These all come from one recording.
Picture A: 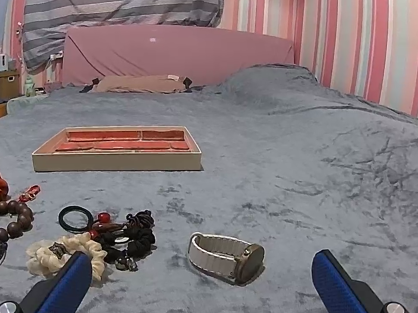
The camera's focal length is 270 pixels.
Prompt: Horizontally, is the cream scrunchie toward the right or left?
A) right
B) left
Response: B) left

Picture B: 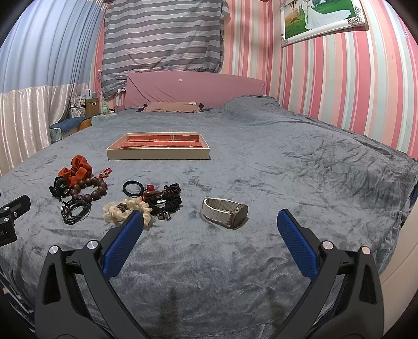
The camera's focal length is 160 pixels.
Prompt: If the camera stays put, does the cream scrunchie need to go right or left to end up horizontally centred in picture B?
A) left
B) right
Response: B) right

